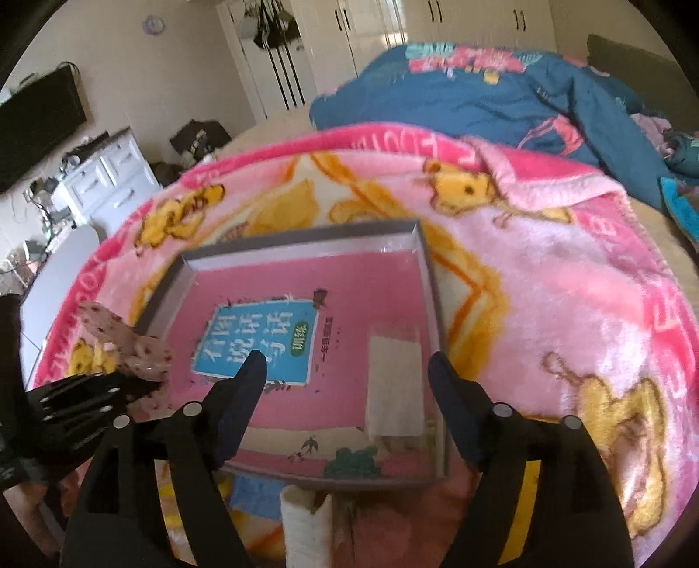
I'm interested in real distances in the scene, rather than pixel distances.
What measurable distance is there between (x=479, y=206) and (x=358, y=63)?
93.45 inches

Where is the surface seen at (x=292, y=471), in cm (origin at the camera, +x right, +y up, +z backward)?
(-3.8, -12.7, -15.1)

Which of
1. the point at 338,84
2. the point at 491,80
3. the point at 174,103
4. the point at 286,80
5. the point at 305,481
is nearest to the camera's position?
the point at 305,481

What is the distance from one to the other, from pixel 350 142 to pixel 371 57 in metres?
2.168

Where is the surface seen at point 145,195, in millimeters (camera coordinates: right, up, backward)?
(-1127, 511, -1119)

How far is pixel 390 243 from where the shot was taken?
0.888 feet

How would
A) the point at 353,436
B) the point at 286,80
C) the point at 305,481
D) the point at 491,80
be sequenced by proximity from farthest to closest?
the point at 286,80, the point at 491,80, the point at 353,436, the point at 305,481

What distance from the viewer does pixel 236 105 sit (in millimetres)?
2329

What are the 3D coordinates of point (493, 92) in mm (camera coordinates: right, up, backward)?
(241, 320, -304)

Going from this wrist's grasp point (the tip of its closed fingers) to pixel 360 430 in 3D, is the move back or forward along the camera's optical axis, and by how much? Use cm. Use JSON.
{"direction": "forward", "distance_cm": 3.6}

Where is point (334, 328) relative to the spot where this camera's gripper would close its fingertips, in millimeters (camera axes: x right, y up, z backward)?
(-12, 1, -95)

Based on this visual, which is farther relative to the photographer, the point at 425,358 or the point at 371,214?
the point at 371,214

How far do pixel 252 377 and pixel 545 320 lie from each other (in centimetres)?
21.9

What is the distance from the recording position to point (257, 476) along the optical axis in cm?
12.8

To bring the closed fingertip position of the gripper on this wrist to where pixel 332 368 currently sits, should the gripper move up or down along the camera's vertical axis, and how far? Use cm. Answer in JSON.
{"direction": "down", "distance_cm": 2.7}

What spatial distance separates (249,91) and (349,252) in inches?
133.54

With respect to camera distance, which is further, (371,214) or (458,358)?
(371,214)

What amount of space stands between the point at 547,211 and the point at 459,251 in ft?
0.525

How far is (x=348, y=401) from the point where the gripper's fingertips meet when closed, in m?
0.069

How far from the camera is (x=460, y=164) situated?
34.1cm

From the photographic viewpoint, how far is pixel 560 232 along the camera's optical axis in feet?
0.753

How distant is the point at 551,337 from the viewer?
16.7 cm

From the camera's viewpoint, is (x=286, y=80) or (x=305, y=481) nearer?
(x=305, y=481)

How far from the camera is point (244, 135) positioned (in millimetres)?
997

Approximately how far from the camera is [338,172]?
412 mm

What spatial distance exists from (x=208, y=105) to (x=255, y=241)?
265.6 cm

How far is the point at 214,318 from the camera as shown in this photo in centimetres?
26.0
